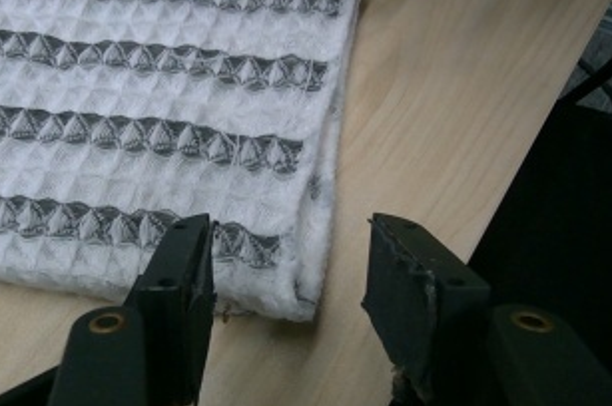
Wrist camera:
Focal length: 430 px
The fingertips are 1.6 cm off the table.
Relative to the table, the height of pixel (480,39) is 0.0 cm.
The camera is 12.3 cm above the table.
